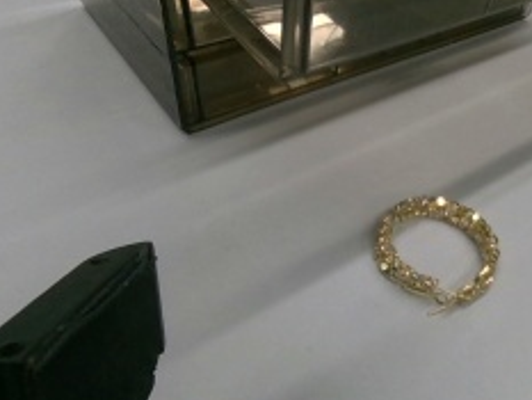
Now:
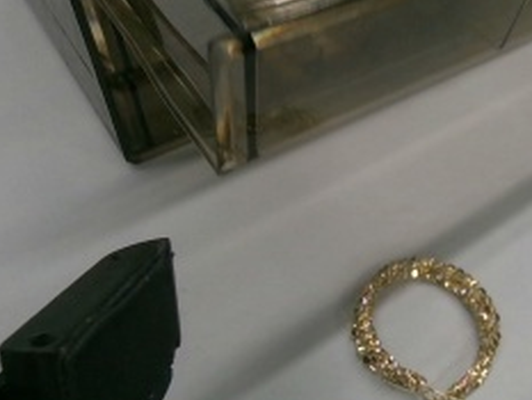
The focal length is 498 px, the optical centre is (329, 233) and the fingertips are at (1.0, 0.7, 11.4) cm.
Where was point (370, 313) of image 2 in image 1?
[389, 237]
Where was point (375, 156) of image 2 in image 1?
[389, 129]
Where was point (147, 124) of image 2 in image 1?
[201, 101]
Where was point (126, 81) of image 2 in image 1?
[188, 58]
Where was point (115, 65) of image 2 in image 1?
[181, 43]
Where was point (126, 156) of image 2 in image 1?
[182, 127]
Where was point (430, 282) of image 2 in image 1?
[439, 218]
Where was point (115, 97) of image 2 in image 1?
[180, 70]
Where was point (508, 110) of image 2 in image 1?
[498, 97]
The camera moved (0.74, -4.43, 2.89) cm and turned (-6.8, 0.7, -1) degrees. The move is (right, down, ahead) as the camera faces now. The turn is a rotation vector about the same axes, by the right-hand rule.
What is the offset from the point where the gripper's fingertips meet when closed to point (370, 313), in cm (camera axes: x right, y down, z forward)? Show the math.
Same point in image 1: (389, 237)
Lens distortion: small
With the camera's turn undone = (389, 237) rotated by (6.8, -0.7, 1) degrees = (384, 179)
Shift in y = 179 - 313 = -134 px
Pixels from centre = 179 - 233 = -54 px
Depth = (focal length · move down - pixels from centre · move ahead) / shift = (498 · (-4.43) - (-54) · 2.89) / (-134) = (-2206.14 - (-156.06)) / (-134) = -2050.08 / (-134) = 15.3 cm
Right of the camera = (x - centre x) · depth / focal length = (370 - 329) · 15.3 / 498 = 1.3 cm
Down from the camera = (y - centre y) · depth / focal length = (313 - 233) · 15.3 / 498 = 2.5 cm
From the fingertips = (right, down, depth) - fingertips = (1.3, 2.5, 15.3) - (1.0, 0.7, 11.4) = (0.3, 1.8, 3.9) cm
Would the fingertips close on that exact spot? no
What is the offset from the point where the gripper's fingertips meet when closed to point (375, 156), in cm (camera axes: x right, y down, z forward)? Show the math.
Same point in image 1: (389, 129)
Lens distortion: small
With the camera's turn undone = (389, 129) rotated by (6.8, -0.7, 1) degrees = (387, 67)
Shift in y = 67 - 156 = -89 px
Pixels from centre = 67 - 233 = -166 px
Depth = (focal length · move down - pixels from centre · move ahead) / shift = (498 · (-4.43) - (-166) · 2.89) / (-89) = (-2206.14 - (-479.74)) / (-89) = -1726.4 / (-89) = 19.4 cm
Right of the camera = (x - centre x) · depth / focal length = (375 - 329) · 19.4 / 498 = 1.8 cm
Down from the camera = (y - centre y) · depth / focal length = (156 - 233) · 19.4 / 498 = -3.0 cm
From the fingertips = (right, down, depth) - fingertips = (1.8, -3.0, 19.4) - (1.0, 0.7, 11.4) = (0.8, -3.7, 8.0) cm
Would the fingertips close on that exact spot? no
